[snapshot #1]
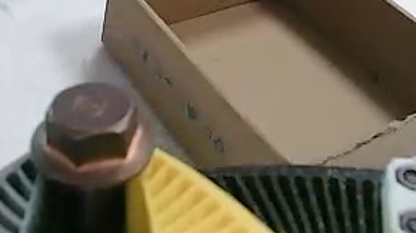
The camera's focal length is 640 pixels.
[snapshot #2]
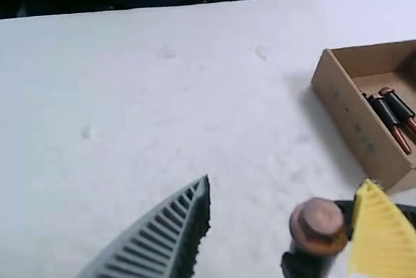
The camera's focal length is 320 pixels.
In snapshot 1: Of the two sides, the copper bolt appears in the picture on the left.
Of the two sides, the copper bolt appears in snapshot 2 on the right.
